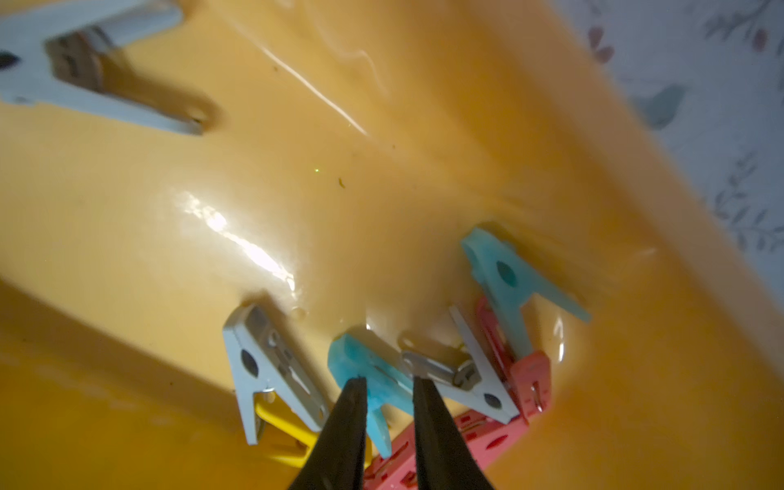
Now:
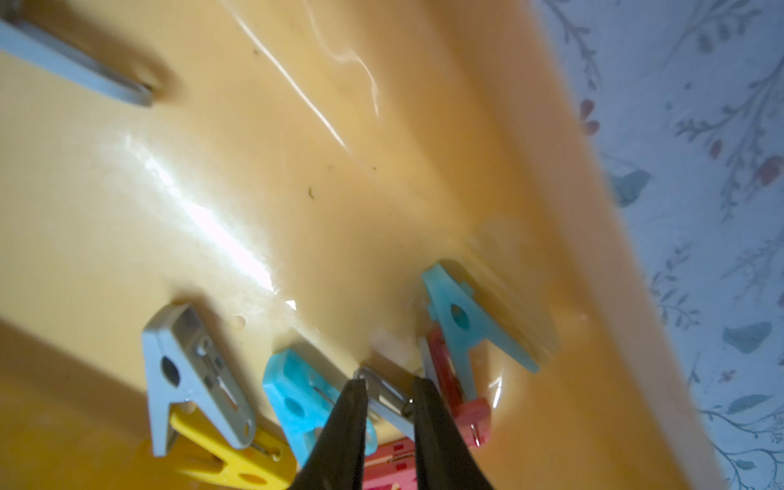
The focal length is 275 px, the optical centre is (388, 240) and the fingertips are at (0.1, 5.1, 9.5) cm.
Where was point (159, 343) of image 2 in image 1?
[236, 338]
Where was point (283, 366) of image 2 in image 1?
[343, 351]
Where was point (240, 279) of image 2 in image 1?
[294, 275]
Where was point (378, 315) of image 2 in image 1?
[423, 289]
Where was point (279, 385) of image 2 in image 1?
[344, 368]
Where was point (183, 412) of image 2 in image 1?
[265, 401]
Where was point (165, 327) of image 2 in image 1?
[240, 323]
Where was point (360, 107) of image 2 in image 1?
[370, 91]
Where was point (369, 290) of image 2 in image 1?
[412, 262]
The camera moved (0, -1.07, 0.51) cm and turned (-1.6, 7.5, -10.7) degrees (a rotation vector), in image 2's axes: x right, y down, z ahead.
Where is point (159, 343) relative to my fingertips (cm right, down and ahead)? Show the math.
In image 1: (236, 338)
Lens distortion: small
With the camera's turn undone = (236, 338) rotated by (1.6, -7.5, 10.7) degrees = (170, 302)
Disparity in y = 302 − 343 = -41 px
Pixels from centre = 302 − 240 = 62 px
Depth = (focal length × move down − pixels from centre × move ahead) / disparity = (275 × (-1.07) − 62 × 0.51) / (-41) = (-294.25 − 31.62) / (-41) = -325.87 / (-41) = 7.9 cm
Right of the camera ≈ -6.7 cm
Down from the camera ≈ 2.8 cm
Offset = (right, down, depth) − fingertips = (-6.7, 2.8, 7.9) − (0.1, 5.1, 9.5) = (-6.8, -2.3, -1.6) cm
If I closed now, would that point be between the fingertips? no
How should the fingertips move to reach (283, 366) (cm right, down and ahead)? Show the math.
In image 1: (343, 351)
Lens distortion: small
With the camera's turn undone = (343, 351) rotated by (1.6, -7.5, 10.7) degrees = (286, 332)
Disparity in y = 332 − 366 = -34 px
Pixels from centre = 332 − 240 = 92 px
Depth = (focal length × move down − pixels from centre × move ahead) / disparity = (275 × (-1.07) − 92 × 0.51) / (-34) = (-294.25 − 46.92) / (-34) = -341.17 / (-34) = 10.0 cm
Right of the camera ≈ -3.9 cm
Down from the camera ≈ 4.3 cm
Offset = (right, down, depth) − fingertips = (-3.9, 4.3, 10.0) − (0.1, 5.1, 9.5) = (-4.0, -0.8, 0.5) cm
If I closed now, would that point be between the fingertips? maybe
